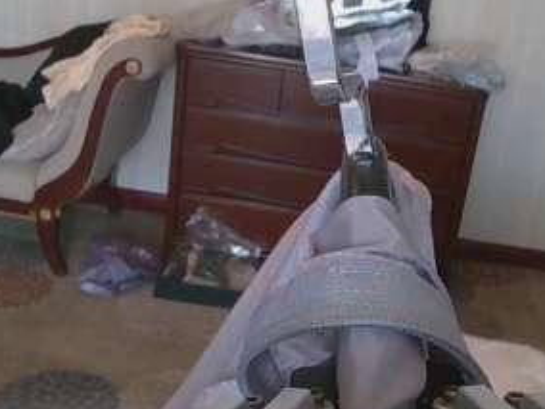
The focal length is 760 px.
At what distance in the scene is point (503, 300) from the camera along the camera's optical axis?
3.208m

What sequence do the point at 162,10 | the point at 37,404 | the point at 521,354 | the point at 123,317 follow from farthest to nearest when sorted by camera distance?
the point at 162,10 > the point at 123,317 > the point at 37,404 > the point at 521,354

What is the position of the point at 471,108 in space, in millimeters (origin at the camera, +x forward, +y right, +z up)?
(2814, 753, 363)

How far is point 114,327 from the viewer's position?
263.5 centimetres

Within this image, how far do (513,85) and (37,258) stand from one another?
212.4 cm

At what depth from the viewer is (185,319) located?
2740mm

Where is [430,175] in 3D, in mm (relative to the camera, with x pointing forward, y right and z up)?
(2923, 622, 113)

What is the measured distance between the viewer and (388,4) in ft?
10.196

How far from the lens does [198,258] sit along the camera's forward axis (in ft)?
9.779

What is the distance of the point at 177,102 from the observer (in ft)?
9.681

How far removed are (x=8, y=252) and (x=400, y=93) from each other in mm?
1654

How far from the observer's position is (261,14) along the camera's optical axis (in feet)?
9.396

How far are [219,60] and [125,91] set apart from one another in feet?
1.228

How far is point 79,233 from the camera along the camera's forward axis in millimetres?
3301

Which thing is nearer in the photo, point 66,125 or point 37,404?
point 37,404

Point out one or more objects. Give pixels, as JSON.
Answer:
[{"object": "jacket collar", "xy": [355, 277]}]

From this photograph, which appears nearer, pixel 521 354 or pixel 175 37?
pixel 521 354

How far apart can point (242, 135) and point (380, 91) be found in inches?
22.02
